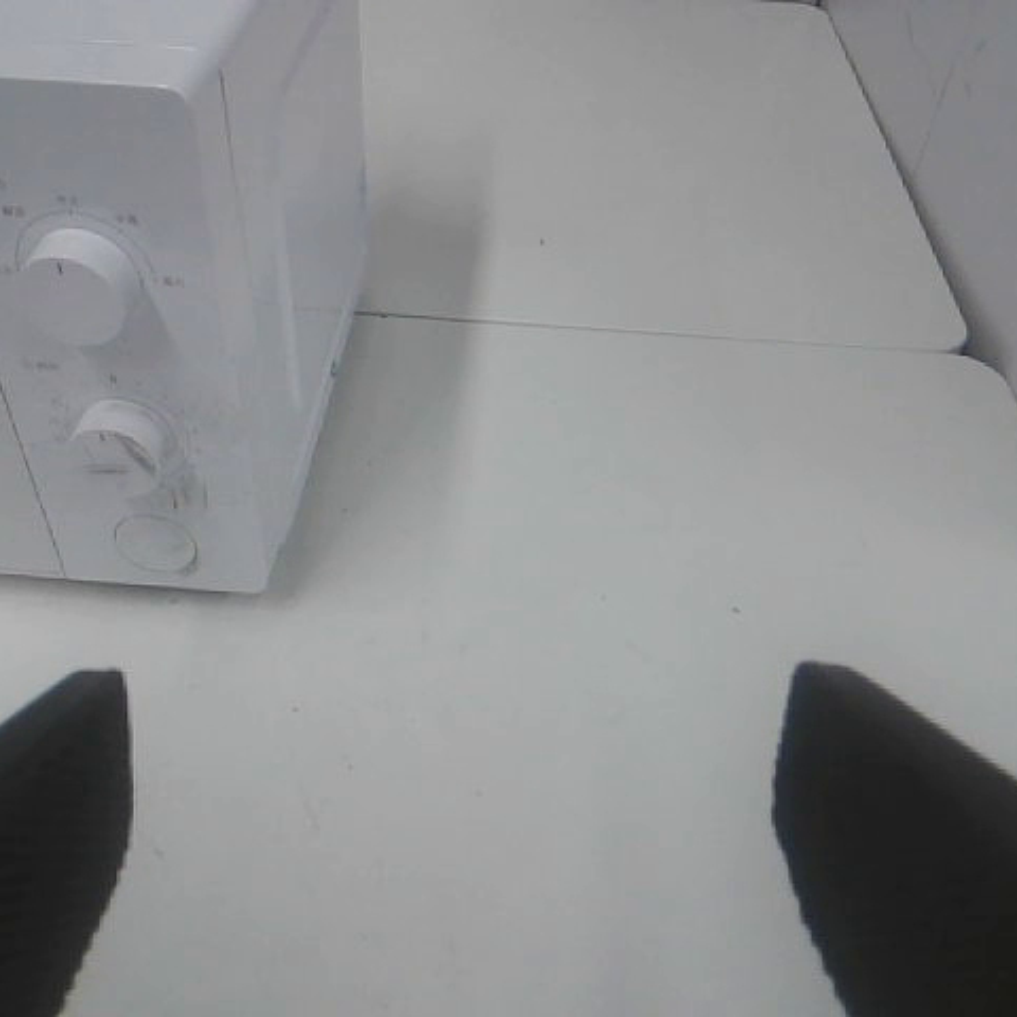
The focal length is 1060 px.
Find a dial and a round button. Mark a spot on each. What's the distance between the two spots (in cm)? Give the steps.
Dial: pixel (128, 443), depth ≈ 39.9 cm
Round button: pixel (151, 541), depth ≈ 46.1 cm
Gap across the image ≈ 4.2 cm
Depth gap = 46.1 - 39.9 = 6.2 cm
Distance = sqrt(gap across the image^2 + depth gap^2) = sqrt(4.2^2 + 6.2^2) = 7.5 cm
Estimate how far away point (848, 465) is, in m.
0.578
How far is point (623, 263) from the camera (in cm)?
71.6
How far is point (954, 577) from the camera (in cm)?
52.2
